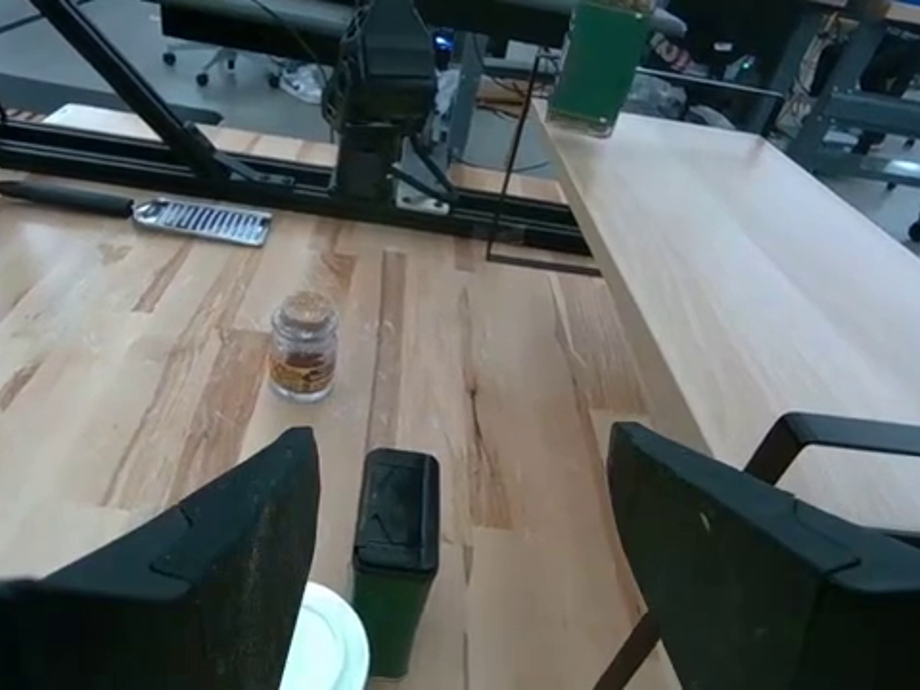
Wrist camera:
1. Which horizontal and vertical shift centers the end effector on the green-lidded jar at (401, 482)? No need to be exact. Reply in plain English.
The sideways and vertical offset from the gripper's axis to the green-lidded jar at (401, 482) is 1 in left and 3 in down.
2. Find the distance between the smooth white lid at (328, 652) and the camera. No need to be exact. Reply in plain English.
Along the camera's viewing axis, the smooth white lid at (328, 652) is 6 in out.
3. Which direction, left or right, aligns the end effector with the smooth white lid at (328, 652)? Reply in plain English.
Horizontally, the smooth white lid at (328, 652) is offset from the gripper to the left.
4. Left or right: where is the brownish jar at (303, 319) relative to the jaws? Reply in plain English.
Measured against the claw, the brownish jar at (303, 319) lies left.
5. how far do the fingers have to go forward to get to the brownish jar at (303, 319)
No need to be exact. Reply in plain English.
Depth-wise, along the approach, the brownish jar at (303, 319) lies in front of the fingers by 10 in.
6. Along the gripper's pointing direction, how far is the fingertip plane from the green-lidded jar at (401, 482)? No need to be exact. Reply in plain English.
Along where the gripper points, the separation between its tips and the green-lidded jar at (401, 482) is 5 in.
